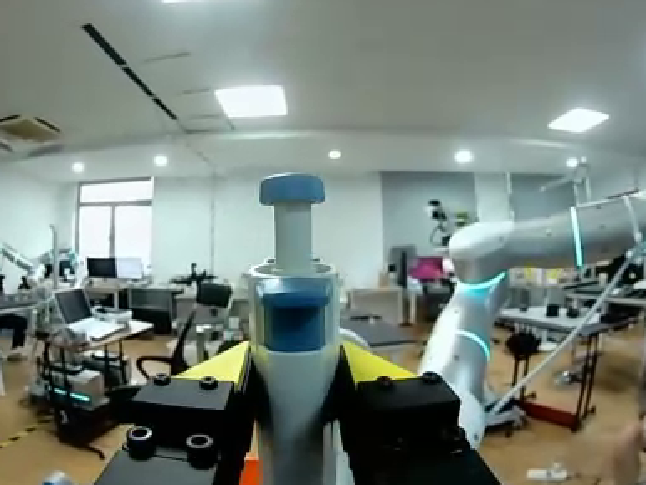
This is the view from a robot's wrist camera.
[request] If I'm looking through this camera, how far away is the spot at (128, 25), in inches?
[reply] 66.0 inches.
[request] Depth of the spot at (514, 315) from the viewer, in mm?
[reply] 2344 millimetres.
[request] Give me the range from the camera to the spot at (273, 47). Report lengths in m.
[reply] 2.212 metres.
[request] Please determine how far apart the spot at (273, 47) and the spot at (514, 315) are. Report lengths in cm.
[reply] 261.4 centimetres.
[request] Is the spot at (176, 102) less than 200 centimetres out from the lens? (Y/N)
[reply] N.
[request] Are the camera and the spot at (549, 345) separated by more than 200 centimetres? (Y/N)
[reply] Y.
